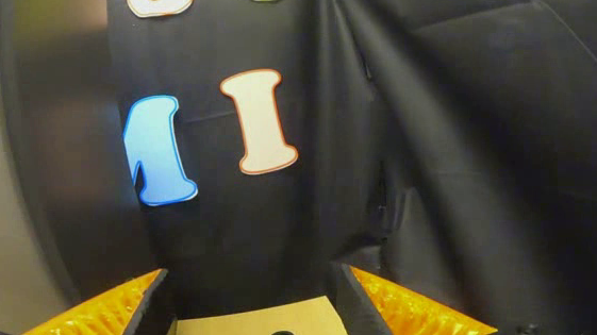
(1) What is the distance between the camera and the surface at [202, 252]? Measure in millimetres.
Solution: 889 mm, roughly.
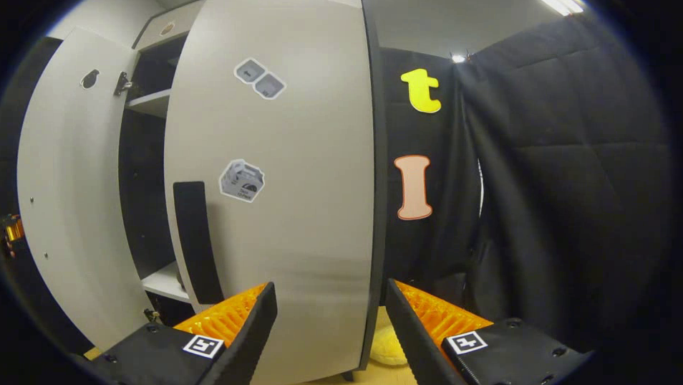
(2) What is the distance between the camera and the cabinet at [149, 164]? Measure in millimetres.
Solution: 403 mm, roughly.
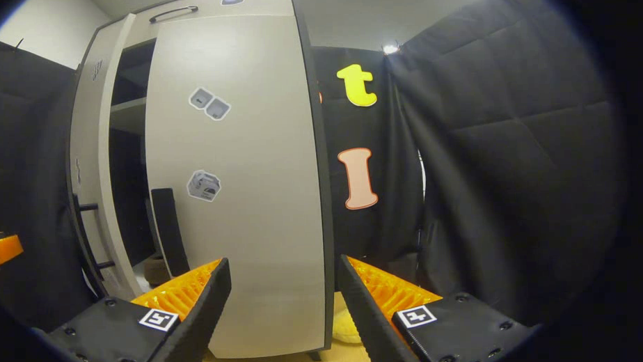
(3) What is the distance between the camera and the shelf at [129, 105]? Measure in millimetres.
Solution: 286 mm, roughly.
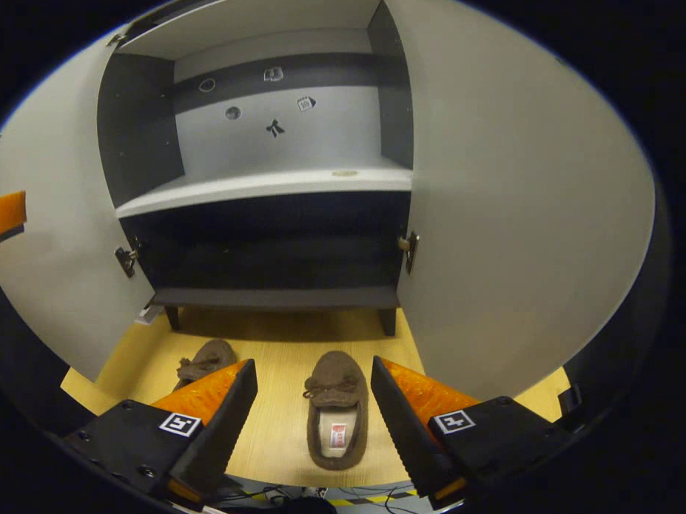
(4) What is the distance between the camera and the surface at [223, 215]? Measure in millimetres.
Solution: 471 mm, roughly.
